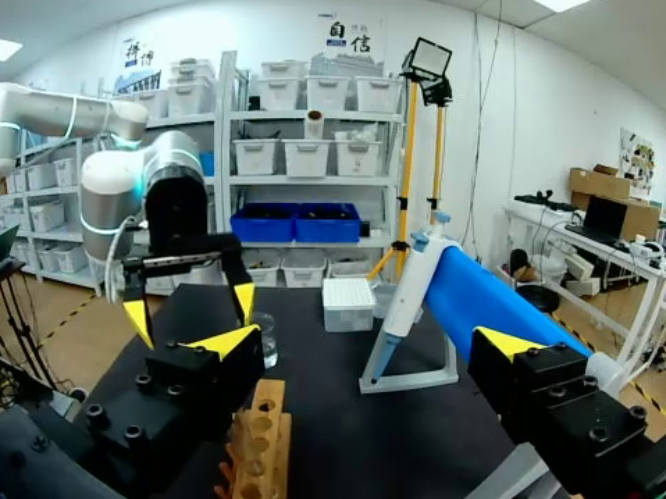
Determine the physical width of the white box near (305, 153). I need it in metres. 0.25 meters
